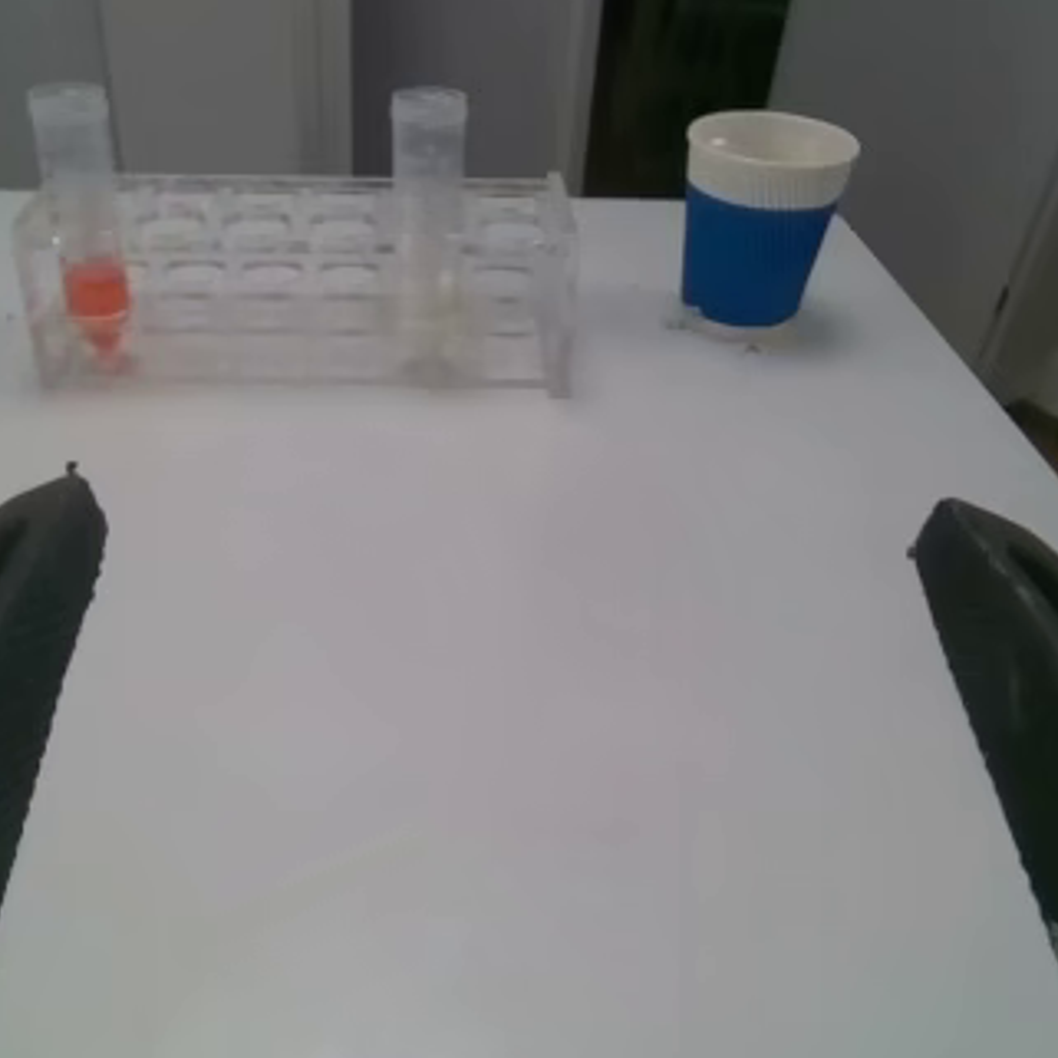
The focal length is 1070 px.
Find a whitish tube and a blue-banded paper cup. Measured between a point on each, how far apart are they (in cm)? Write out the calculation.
Whitish tube: pixel (430, 235), depth ~ 45.9 cm
Blue-banded paper cup: pixel (766, 219), depth ~ 48.3 cm
Difference across the image ~ 15.3 cm
Depth difference = 48.3 - 45.9 = 2.4 cm
Straight-line distance = sqrt(difference across the image**2 + depth difference**2) = sqrt(15.3**2 + 2.4**2) = 15.5 cm
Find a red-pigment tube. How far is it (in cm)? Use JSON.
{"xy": [77, 248], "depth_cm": 46.6}
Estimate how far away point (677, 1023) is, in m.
0.259
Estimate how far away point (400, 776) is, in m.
0.315
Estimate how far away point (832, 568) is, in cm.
39.1
